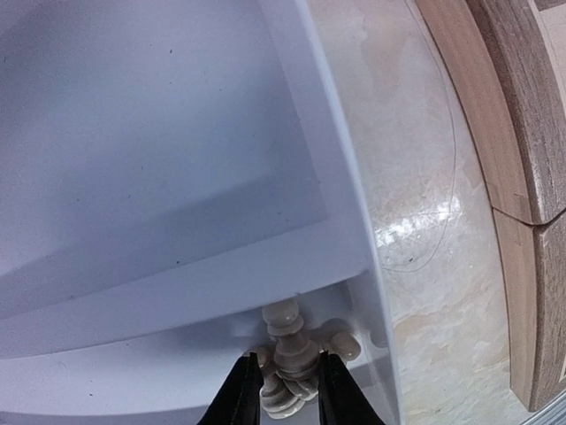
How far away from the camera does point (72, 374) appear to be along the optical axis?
0.347 ft

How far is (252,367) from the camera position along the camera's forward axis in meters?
0.085

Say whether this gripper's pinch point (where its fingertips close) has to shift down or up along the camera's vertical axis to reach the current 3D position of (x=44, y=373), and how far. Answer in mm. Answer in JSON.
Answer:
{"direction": "down", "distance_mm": 27}

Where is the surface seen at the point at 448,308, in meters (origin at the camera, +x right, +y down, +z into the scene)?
(0.066, 0.038, 0.109)

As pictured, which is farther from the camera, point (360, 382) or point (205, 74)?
point (360, 382)

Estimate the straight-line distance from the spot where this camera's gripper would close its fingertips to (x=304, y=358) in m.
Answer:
0.007

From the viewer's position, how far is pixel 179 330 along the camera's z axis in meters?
0.100

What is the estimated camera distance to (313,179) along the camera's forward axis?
8.8 cm

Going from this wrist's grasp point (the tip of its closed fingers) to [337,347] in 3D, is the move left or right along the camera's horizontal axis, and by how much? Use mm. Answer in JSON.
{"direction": "right", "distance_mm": 18}

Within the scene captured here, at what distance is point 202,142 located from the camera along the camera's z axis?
0.082 meters

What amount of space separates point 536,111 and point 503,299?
0.088m

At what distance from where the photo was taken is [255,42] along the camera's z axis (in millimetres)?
75

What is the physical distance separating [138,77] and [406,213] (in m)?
0.090

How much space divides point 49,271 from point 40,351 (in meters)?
0.049

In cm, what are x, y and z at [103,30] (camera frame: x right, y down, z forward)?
(-5.2, -5.2, 6.9)

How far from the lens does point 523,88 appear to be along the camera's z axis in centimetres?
5.9

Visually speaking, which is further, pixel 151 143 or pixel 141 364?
pixel 141 364

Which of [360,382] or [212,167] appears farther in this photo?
[360,382]

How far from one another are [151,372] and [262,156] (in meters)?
0.094

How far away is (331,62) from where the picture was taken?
0.079 m

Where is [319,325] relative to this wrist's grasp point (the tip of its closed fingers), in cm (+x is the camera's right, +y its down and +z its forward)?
(1.1, -1.2, 1.0)

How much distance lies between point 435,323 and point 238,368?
0.079 metres

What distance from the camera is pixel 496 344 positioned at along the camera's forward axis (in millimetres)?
121

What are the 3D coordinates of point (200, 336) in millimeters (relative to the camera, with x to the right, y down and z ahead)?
(-29, 43, 101)
